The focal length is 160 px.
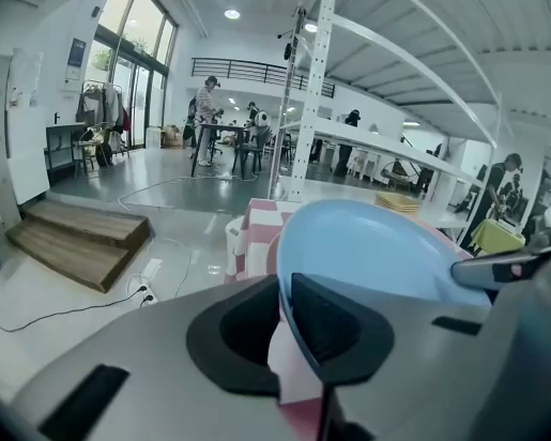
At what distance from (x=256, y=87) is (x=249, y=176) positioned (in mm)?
4553

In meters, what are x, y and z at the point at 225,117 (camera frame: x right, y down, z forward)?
(-1.887, -3.705, 5.029)

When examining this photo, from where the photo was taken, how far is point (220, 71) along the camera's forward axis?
13.437ft

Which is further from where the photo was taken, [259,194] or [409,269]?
[259,194]

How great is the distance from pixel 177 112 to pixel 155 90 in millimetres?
1023

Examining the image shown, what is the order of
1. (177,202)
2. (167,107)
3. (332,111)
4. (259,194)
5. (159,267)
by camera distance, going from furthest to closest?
(332,111)
(167,107)
(259,194)
(177,202)
(159,267)

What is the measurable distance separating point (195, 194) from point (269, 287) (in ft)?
5.830

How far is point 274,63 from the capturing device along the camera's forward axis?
4.064m

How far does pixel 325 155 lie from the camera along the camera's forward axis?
16.173 ft

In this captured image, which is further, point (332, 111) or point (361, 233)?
point (332, 111)

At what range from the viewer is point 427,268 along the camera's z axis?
0.159 m

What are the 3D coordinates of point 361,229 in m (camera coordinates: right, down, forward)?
(0.110, 0.014, 0.194)

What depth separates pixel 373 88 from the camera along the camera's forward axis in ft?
2.667

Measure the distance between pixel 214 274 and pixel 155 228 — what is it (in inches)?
28.11

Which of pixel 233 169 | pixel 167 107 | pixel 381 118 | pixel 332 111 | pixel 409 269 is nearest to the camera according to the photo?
pixel 409 269

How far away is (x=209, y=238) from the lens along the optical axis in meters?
1.424

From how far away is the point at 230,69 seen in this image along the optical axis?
4094 millimetres

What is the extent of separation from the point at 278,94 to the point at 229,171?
445.4 cm

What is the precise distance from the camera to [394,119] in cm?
289.5

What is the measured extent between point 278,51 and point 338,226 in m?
6.752

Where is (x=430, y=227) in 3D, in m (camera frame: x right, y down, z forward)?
(0.536, 0.043, 0.429)

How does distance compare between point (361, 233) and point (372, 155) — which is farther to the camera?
point (372, 155)

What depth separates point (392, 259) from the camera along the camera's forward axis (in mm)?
175
